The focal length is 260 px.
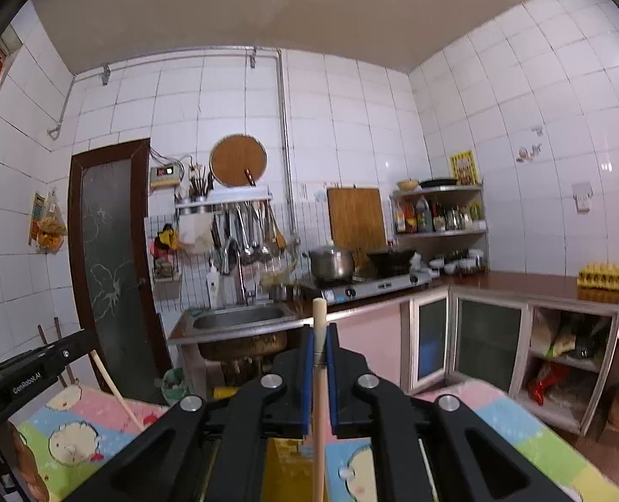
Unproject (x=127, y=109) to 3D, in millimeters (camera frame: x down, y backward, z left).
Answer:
(-1011, -1303, 1285)

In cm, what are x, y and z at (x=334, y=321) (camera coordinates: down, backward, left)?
(33.6, -121.5, -12.1)

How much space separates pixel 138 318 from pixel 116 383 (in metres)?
0.566

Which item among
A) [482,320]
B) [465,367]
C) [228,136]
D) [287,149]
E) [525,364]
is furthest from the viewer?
[287,149]

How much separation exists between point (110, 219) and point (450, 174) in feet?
8.509

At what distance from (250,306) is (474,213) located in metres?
1.696

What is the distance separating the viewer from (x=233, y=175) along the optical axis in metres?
1.557

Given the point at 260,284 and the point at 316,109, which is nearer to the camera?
the point at 260,284

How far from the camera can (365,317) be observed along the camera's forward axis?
50.12 inches

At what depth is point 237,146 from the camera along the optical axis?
1559 mm

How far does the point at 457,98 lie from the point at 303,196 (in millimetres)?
1583

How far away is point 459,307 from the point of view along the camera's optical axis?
1.349 metres

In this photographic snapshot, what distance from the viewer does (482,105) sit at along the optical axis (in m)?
1.452

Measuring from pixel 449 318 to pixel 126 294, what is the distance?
203.4 cm

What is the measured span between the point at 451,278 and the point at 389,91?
5.746ft

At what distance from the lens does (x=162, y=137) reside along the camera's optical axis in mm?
1408

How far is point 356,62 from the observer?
6.286ft

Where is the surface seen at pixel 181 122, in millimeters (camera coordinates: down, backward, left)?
(-868, -1449, 861)

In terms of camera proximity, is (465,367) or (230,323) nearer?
(230,323)

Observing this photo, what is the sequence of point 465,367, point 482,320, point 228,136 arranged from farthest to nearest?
point 228,136 > point 465,367 > point 482,320

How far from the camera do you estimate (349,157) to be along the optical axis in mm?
1861

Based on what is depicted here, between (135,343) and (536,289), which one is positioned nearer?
(536,289)

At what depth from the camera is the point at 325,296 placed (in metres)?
1.212
